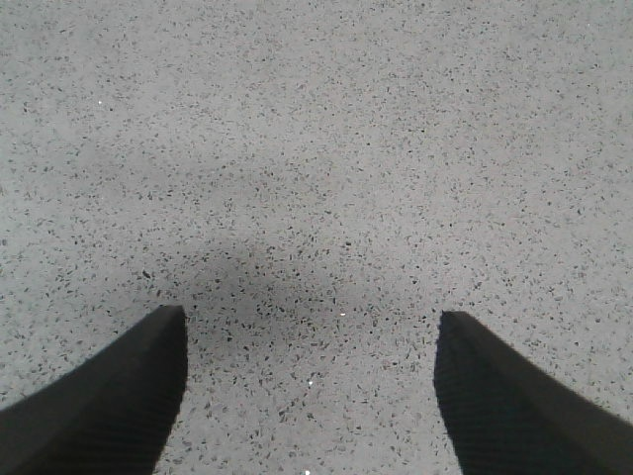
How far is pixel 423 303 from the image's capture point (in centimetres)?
28.2

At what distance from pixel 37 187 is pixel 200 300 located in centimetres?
12.2

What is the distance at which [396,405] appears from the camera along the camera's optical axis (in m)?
0.258

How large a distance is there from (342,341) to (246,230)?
0.086 meters

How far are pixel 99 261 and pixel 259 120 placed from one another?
0.134m

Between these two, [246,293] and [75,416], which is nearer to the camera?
[75,416]

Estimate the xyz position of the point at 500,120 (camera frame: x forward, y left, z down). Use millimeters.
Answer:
(345, -132, -74)

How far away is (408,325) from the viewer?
0.907ft

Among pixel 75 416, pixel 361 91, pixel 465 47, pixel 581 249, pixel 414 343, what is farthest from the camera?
pixel 465 47

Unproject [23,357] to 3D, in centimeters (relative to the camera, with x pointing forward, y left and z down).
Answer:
(25.4, 15.0, 6.8)

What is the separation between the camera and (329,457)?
24.6cm

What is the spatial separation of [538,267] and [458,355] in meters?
0.228

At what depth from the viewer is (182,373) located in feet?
0.347

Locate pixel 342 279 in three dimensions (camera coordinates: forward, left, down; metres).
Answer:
(0.284, -0.017, 0.031)

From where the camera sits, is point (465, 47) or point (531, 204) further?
point (465, 47)

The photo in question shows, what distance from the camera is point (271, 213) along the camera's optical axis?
11.73 inches

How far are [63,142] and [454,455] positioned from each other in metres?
0.294

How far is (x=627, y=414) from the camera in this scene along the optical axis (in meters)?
0.269

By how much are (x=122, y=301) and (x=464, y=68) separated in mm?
283

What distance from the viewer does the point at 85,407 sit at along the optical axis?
0.072 meters

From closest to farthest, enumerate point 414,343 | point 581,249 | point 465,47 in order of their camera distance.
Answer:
1. point 414,343
2. point 581,249
3. point 465,47

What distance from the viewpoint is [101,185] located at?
297mm

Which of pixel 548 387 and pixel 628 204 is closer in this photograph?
pixel 548 387
